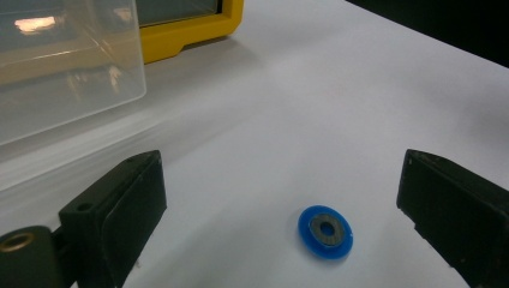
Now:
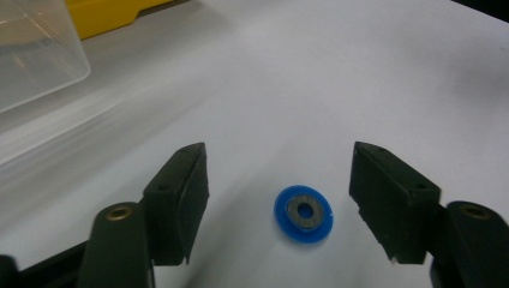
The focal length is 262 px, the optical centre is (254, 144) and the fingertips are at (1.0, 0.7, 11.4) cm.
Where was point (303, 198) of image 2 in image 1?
[325, 217]
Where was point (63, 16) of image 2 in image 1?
[134, 45]
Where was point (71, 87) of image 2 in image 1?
[126, 104]
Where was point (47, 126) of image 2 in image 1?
[102, 136]
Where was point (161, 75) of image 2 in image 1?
[199, 100]
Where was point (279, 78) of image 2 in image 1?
[302, 110]
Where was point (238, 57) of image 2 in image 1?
[266, 89]
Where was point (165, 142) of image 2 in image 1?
[198, 158]
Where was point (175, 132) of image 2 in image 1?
[207, 151]
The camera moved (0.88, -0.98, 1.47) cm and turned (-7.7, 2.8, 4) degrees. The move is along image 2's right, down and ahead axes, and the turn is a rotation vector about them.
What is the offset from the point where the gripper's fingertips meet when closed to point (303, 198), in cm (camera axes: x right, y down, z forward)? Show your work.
Match in image 1: (325, 217)
Lens distortion: small
With the camera's turn undone = (325, 217) rotated by (7.7, -2.8, -4) degrees = (313, 175)
Shift in y = 175 - 198 = -23 px
Pixels from centre = 175 - 144 = 31 px
Depth = (focal length · move down - pixels from centre · move ahead) / shift = (262 · (-0.98) - 31 · 1.47) / (-23) = (-256.76 - 45.57) / (-23) = -302.33 / (-23) = 13.1 cm
Right of the camera = (x - centre x) · depth / focal length = (303 - 254) · 13.1 / 262 = 2.4 cm
Down from the camera = (y - centre y) · depth / focal length = (198 - 144) · 13.1 / 262 = 2.7 cm
From the fingertips = (right, down, depth) - fingertips = (2.4, 2.7, 13.1) - (1.0, 0.7, 11.4) = (1.4, 2.0, 1.7) cm
Is that point where the fingertips would close? no
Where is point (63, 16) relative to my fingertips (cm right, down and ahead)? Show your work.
Match in image 1: (134, 45)
Lens distortion: too large to triangulate
Depth ≈ 16.8 cm
Right of the camera ≈ -12.5 cm
Down from the camera ≈ -8.3 cm
From the fingertips = (right, down, depth) - fingertips = (-12.5, -8.3, 16.8) - (1.0, 0.7, 11.4) = (-13.5, -9.0, 5.4) cm
Is that point where the fingertips would close? no
